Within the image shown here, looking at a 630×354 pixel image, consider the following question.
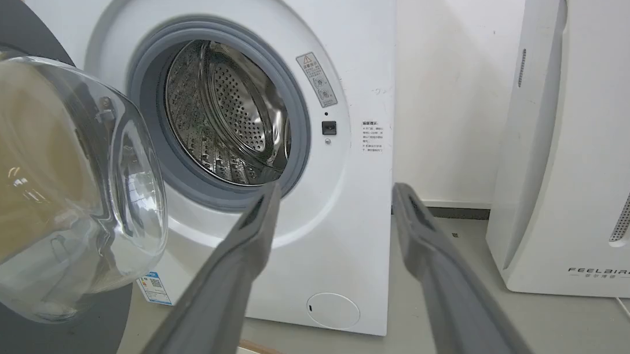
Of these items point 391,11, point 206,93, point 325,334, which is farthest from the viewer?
point 206,93

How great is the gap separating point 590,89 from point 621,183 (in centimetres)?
20.1

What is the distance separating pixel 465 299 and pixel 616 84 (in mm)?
612

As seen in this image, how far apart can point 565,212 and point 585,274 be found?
0.192 metres

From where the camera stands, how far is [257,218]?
9.4cm

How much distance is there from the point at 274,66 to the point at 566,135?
52.0cm

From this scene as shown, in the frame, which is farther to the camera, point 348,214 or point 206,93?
point 206,93

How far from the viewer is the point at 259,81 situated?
820mm

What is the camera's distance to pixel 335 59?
0.380 metres

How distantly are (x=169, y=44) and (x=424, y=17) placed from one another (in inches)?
25.74

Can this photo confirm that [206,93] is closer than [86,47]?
No

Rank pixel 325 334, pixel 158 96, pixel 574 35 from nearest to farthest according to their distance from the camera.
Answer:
pixel 574 35
pixel 158 96
pixel 325 334

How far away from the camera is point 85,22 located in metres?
0.456

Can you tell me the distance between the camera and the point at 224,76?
0.851 m

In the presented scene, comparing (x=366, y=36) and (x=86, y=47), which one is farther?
(x=86, y=47)

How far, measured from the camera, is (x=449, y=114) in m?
0.843

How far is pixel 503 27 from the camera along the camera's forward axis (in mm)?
716

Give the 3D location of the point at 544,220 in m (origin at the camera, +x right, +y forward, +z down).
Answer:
(0.479, 0.560, 0.090)

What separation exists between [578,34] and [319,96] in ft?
1.399

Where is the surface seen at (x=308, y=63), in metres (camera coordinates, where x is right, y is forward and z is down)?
(-0.008, 0.407, -0.163)

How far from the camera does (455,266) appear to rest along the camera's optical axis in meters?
0.071

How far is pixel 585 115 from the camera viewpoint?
454 millimetres

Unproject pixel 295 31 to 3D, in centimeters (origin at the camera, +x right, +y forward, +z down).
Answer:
(-2.6, 39.3, -20.2)
